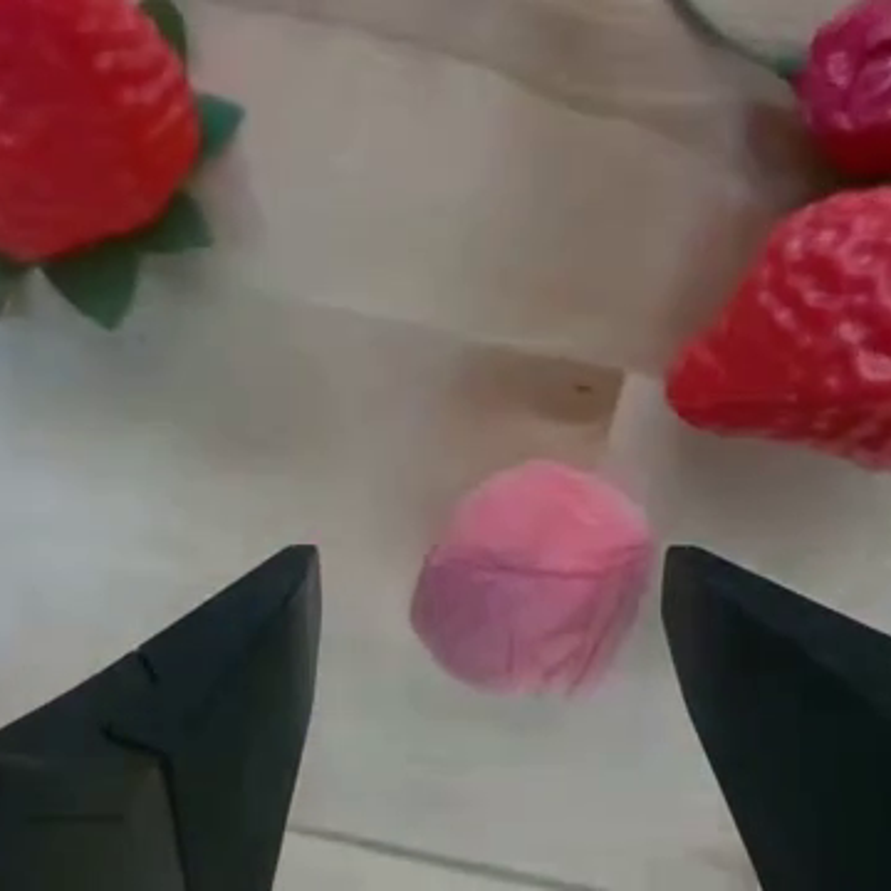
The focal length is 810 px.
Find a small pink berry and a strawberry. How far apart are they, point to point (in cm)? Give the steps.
Small pink berry: pixel (533, 575), depth ≈ 10.1 cm
Strawberry: pixel (857, 327), depth ≈ 8.5 cm
Difference in the image plane ≈ 4.3 cm
Depth difference = 10.1 − 8.5 = 1.6 cm
Total distance = √(difference in the image plane² + depth difference²) = √(4.3² + 1.6²) = 4.6 cm
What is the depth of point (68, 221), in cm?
9.0
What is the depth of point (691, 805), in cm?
12.8
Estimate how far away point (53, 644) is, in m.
0.13
